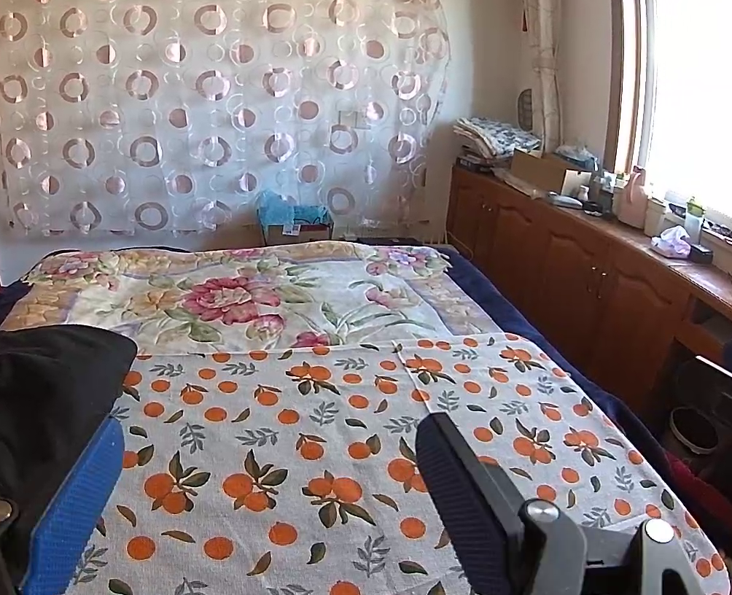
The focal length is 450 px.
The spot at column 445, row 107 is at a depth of 2.16 m.
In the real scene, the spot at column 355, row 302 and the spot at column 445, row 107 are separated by 1.44 m, point to point.
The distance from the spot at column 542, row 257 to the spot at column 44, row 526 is 1.91 m.
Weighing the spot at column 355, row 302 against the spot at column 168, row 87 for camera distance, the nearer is the spot at column 355, row 302.
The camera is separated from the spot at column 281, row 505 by 0.31 m.
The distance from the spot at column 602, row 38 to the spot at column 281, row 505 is 2.26 m.
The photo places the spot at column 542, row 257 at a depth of 1.79 m.
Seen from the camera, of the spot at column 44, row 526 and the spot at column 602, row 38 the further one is the spot at column 602, row 38.
